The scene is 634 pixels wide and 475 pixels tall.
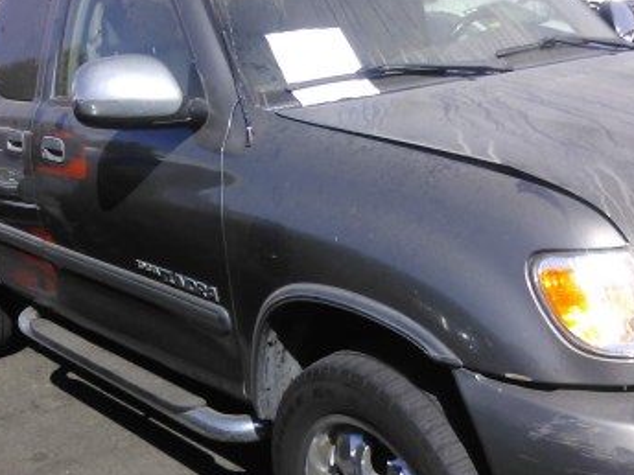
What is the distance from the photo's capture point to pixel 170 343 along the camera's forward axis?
344cm

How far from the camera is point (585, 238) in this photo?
2.14 meters

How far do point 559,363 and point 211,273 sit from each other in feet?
4.23

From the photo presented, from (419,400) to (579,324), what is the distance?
0.46 metres

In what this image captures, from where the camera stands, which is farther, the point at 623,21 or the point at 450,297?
the point at 623,21

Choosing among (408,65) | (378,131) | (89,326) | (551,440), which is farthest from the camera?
(89,326)

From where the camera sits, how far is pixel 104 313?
3.82 meters

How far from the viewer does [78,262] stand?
151 inches

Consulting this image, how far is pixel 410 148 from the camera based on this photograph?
2.55 m

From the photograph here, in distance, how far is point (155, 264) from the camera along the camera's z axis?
3346mm

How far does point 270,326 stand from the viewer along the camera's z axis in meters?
2.90

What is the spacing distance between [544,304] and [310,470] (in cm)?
100

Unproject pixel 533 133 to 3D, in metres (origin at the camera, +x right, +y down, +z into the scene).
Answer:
(0.55, -0.27, 2.55)

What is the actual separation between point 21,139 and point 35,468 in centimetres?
135

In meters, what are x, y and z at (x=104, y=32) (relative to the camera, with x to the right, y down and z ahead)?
(-0.77, -0.75, 3.80)

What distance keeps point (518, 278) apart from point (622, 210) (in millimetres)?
283

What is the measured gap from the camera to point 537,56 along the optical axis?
3.52 metres

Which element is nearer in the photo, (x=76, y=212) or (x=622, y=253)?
(x=622, y=253)

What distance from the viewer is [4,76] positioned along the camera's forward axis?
445cm

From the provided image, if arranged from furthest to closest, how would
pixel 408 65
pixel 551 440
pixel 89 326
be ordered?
pixel 89 326
pixel 408 65
pixel 551 440

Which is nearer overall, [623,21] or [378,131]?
[378,131]

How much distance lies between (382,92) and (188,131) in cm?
60

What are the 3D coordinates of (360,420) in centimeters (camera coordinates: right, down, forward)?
(11, 47, 255)
